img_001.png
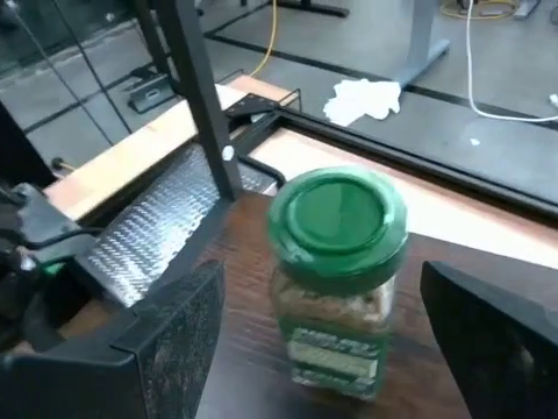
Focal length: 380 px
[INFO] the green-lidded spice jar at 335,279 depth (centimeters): 11
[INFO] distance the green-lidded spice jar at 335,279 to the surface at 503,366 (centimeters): 5
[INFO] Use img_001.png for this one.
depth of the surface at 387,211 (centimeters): 11
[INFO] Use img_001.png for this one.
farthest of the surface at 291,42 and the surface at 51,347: surface at 291,42
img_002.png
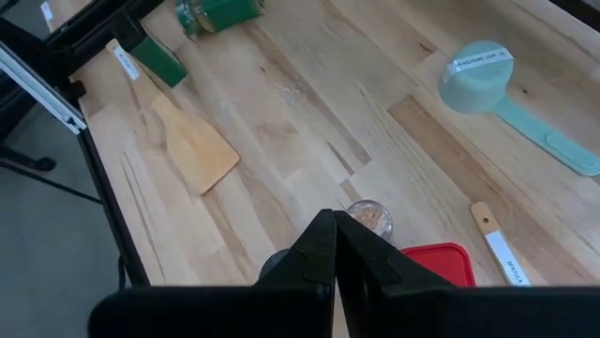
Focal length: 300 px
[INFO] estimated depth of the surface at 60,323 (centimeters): 120
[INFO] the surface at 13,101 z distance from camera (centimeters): 46
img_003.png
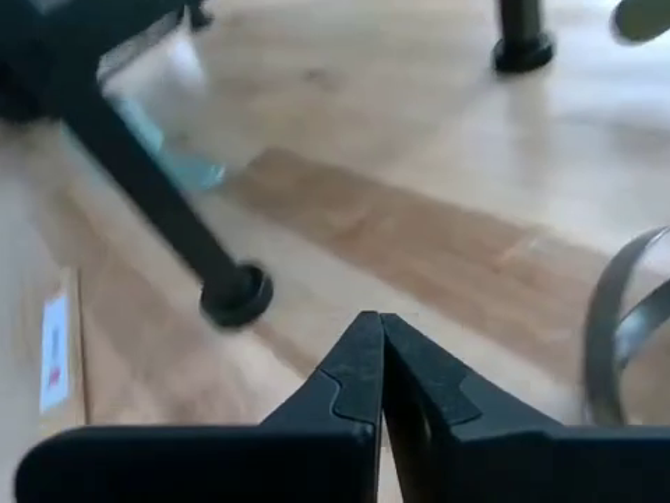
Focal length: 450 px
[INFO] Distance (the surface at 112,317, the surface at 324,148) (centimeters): 14
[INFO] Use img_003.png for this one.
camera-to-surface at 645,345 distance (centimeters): 12
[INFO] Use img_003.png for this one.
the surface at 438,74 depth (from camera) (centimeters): 26
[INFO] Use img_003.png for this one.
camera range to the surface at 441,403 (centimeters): 6
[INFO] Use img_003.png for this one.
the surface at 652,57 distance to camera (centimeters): 20
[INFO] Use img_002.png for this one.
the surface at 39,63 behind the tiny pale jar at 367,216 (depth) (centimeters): 19
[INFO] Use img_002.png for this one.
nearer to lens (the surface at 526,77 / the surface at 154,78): surface at 526,77
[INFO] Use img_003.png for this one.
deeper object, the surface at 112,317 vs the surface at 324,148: surface at 324,148
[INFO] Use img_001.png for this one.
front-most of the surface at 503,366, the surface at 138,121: surface at 503,366
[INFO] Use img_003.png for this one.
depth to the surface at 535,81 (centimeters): 22
